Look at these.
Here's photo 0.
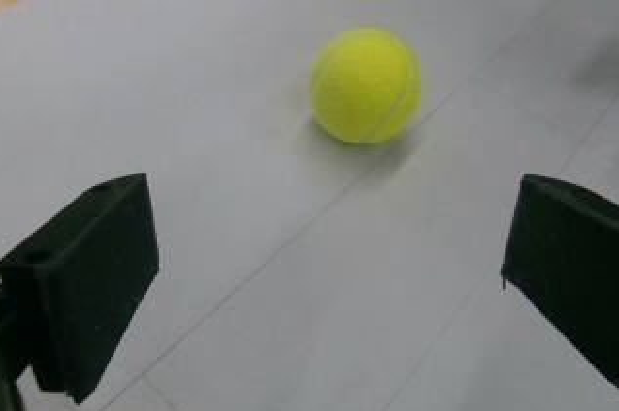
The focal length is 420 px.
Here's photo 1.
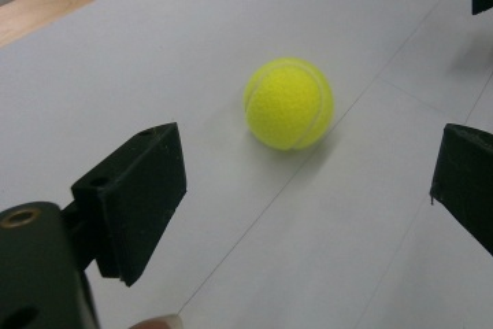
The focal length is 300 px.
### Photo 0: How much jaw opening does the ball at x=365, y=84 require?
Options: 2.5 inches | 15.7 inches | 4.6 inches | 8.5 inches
2.5 inches

